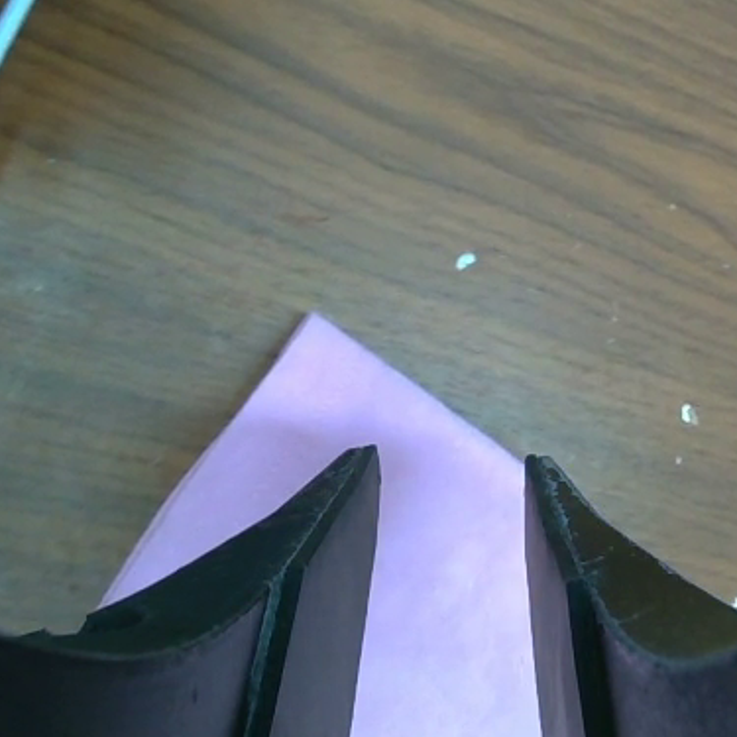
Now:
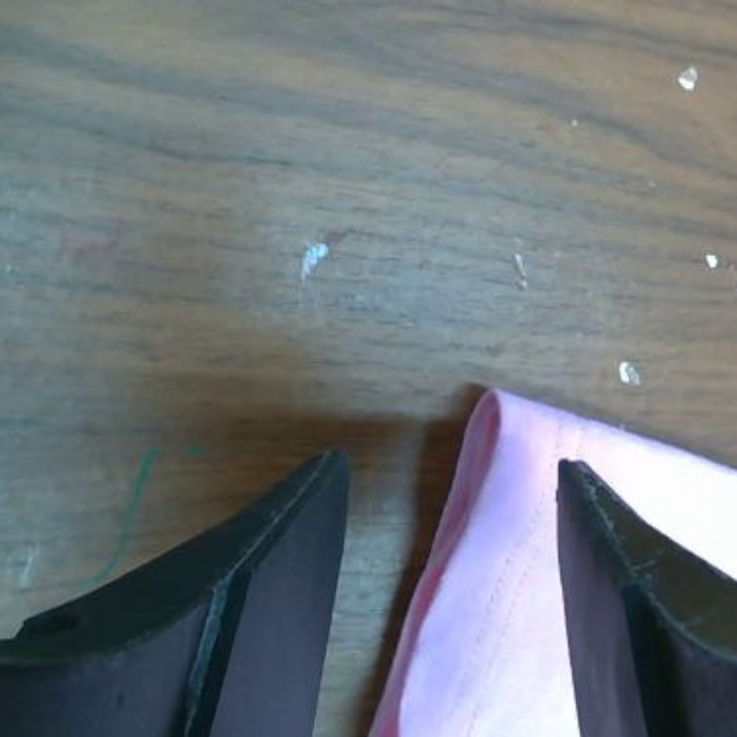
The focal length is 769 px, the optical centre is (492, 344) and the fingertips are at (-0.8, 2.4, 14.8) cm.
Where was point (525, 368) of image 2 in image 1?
[608, 389]
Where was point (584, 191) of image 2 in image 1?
[673, 260]
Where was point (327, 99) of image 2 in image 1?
[495, 150]
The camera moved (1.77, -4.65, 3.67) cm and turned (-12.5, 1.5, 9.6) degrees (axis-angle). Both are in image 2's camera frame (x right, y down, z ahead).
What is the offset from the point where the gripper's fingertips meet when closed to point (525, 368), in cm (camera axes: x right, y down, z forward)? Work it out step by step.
Match in image 1: (608, 389)
Lens distortion: small
Corrected for the turn = (608, 389) rotated by (12.5, -1.5, -9.6) degrees = (581, 202)
Shift in y = 202 − 368 = -166 px
Pixels from centre = 202 − 344 = -142 px
Depth = (focal length × move down − pixels from centre × move ahead) / shift = (769 × (-4.65) − (-142) × 3.67) / (-166) = (-3575.85 − (-521.14)) / (-166) = -3054.71 / (-166) = 18.4 cm
Right of the camera = (x − centre x) × depth / focal length = (525 − 492) × 18.4 / 769 = 0.8 cm
Down from the camera = (y − centre y) × depth / focal length = (368 − 344) × 18.4 / 769 = 0.6 cm
From the fingertips = (right, down, depth) − fingertips = (0.8, 0.6, 18.4) − (-0.8, 2.4, 14.8) = (1.6, -1.8, 3.6) cm
Would closing now pinch that exact spot? no
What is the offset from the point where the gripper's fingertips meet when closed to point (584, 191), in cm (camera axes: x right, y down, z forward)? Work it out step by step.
Match in image 1: (673, 260)
Lens distortion: small
Corrected for the turn = (673, 260) rotated by (12.5, -1.5, -9.6) degrees = (629, 55)
Shift in y = 55 − 191 = -136 px
Pixels from centre = 55 − 344 = -289 px
Depth = (focal length × move down − pixels from centre × move ahead) / shift = (769 × (-4.65) − (-289) × 3.67) / (-136) = (-3575.85 − (-1060.63)) / (-136) = -2515.22 / (-136) = 18.5 cm
Right of the camera = (x − centre x) × depth / focal length = (584 − 492) × 18.5 / 769 = 2.2 cm
Down from the camera = (y − centre y) × depth / focal length = (191 − 344) × 18.5 / 769 = -3.7 cm
From the fingertips = (right, down, depth) − fingertips = (2.2, -3.7, 18.5) − (-0.8, 2.4, 14.8) = (3.0, -6.1, 3.7) cm
Would closing now pinch that exact spot? no
